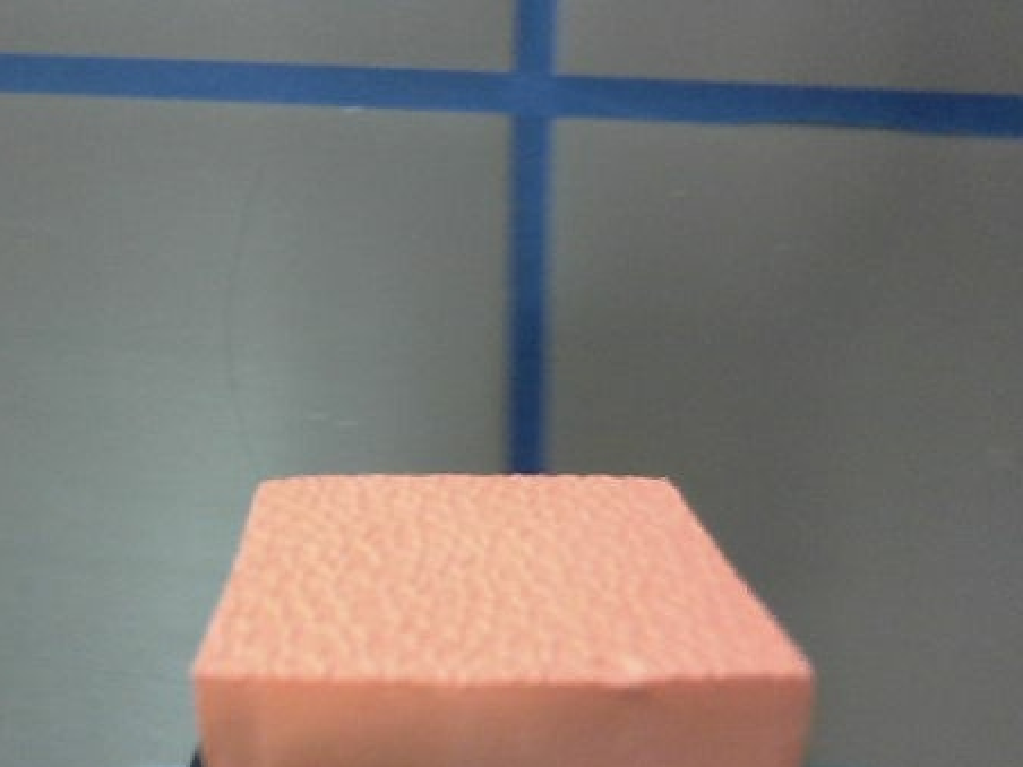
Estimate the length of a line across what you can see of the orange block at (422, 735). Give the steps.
Physical span ~ 5.7 cm
Opposite edges: (202, 735), (804, 735)
Apparent span = 804 - 202 = 602 px
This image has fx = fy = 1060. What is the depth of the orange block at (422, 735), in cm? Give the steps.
Depth = focal length * physical span / apparent span = 1060 * 5.7 / 602 = 10.0 cm
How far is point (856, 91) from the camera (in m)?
0.241
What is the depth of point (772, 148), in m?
0.245
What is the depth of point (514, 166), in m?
0.253
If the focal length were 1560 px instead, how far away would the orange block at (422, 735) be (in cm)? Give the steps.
Depth = focal length * physical span / apparent span = 1560 * 5.7 / 602 = 14.8 cm
